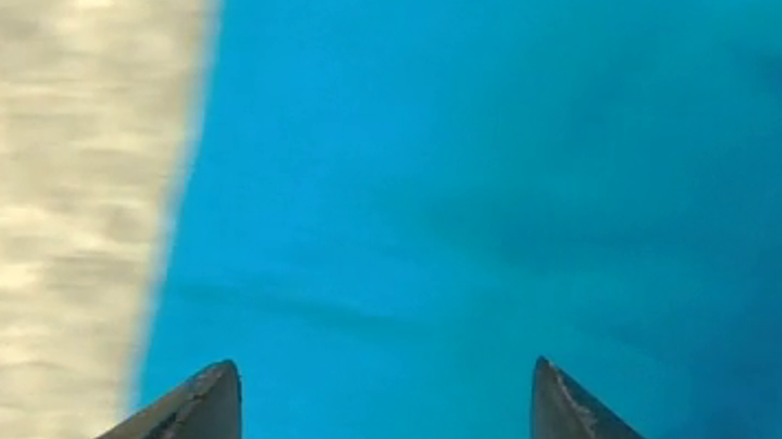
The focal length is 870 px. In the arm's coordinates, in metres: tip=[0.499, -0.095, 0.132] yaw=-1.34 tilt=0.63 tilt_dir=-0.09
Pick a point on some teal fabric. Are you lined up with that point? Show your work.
Teal fabric: pixel (519, 126)
Where the gripper would land, going straight down: (312, 231)
Error right in the image: about 0.064 m
Error up in the image: about 0.030 m
Image right, in the arm's axes = (cos(yaw), sin(yaw)) = (cos(-1.34), sin(-1.34)) = (0.229, -0.973)
Image up, in the arm's axes = (-sin(yaw), cos(yaw)) = (0.973, 0.229)
Move = error right * image right + error up * image up = 0.064 * (0.229, -0.973) + 0.030 * (0.973, 0.229) = (0.044, -0.055) m
Target = tip + move = (0.499, -0.095) + (0.044, -0.055) = (0.543, -0.150) m
Length of the move = sqrt(0.044^2 + (-0.055)^2) = 0.070 m
Lined up (within 0.02 m)? 0.070 >= 0.02, so no
